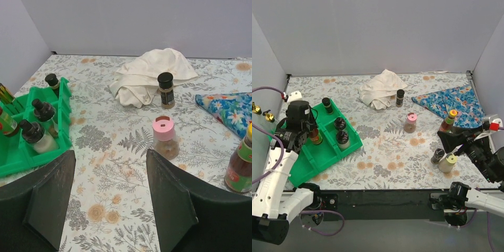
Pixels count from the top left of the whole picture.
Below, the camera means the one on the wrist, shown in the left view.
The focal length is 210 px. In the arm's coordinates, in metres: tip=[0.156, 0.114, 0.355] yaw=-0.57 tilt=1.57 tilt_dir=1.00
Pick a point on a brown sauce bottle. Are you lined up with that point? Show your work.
Brown sauce bottle: at (248, 155)
Going straight down, the gripper lands at: (162, 246)
Offset right in the image ≈ 0.165 m
Offset up in the image ≈ 0.095 m
Image right, in the arm's axes = (cos(yaw), sin(yaw)) = (cos(-0.57), sin(-0.57)) = (0.842, -0.540)
Image up, in the arm's axes = (-sin(yaw), cos(yaw)) = (0.540, 0.842)
Move = offset right · image right + offset up · image up = 0.165 · (0.842, -0.540) + 0.095 · (0.540, 0.842) = (0.190, -0.009) m
Target = tip + move = (0.156, 0.114) + (0.190, -0.009) = (0.346, 0.105) m
Length of the move = √(0.190² + (-0.009)²) = 0.190 m
Lined up (within 0.02 m)? 0.190 ≥ 0.02, so no
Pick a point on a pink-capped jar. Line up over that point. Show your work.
Pink-capped jar: at (164, 137)
Going straight down, the gripper lands at: (162, 246)
Offset right in the image ≈ 0.044 m
Offset up in the image ≈ 0.193 m
Image right, in the arm's axes = (cos(yaw), sin(yaw)) = (cos(-0.57), sin(-0.57)) = (0.842, -0.540)
Image up, in the arm's axes = (-sin(yaw), cos(yaw)) = (0.540, 0.842)
Move = offset right · image right + offset up · image up = 0.044 · (0.842, -0.540) + 0.193 · (0.540, 0.842) = (0.141, 0.139) m
Target = tip + move = (0.156, 0.114) + (0.141, 0.139) = (0.297, 0.253) m
Length of the move = √(0.141² + 0.139²) = 0.198 m
Lined up before the move (within 0.02 m)? 0.198 ≥ 0.02, so no
